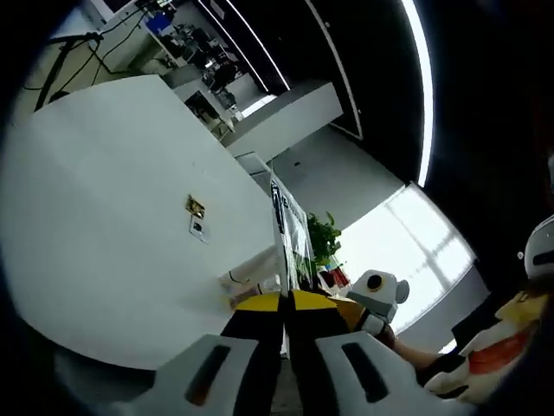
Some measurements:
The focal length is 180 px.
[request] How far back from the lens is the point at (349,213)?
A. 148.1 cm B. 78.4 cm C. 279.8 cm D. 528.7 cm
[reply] C.
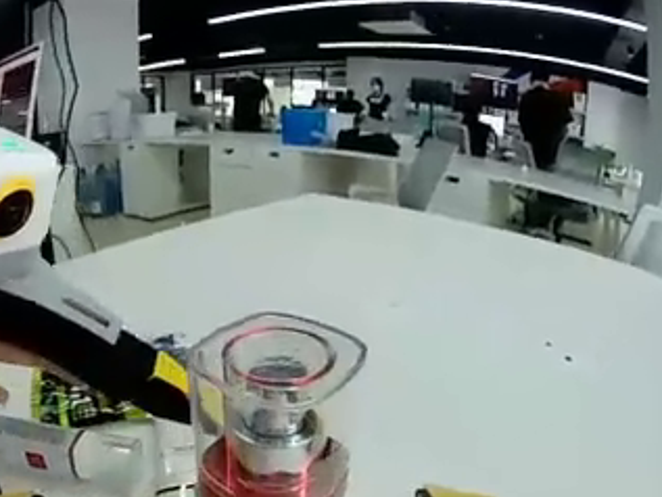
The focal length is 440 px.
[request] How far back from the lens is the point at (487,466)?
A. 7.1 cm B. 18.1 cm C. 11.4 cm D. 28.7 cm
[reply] D.
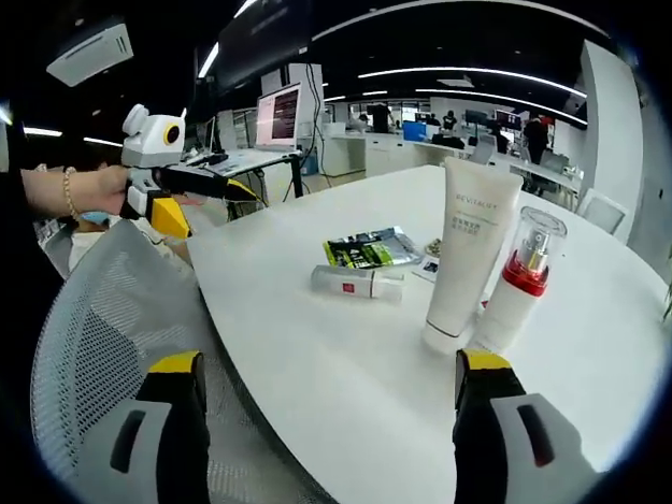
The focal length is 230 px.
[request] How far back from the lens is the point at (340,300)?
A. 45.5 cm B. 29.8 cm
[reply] B.
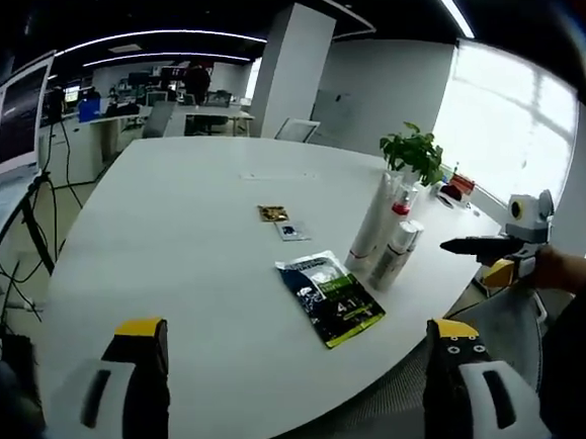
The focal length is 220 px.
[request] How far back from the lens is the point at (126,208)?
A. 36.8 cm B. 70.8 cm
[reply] A.
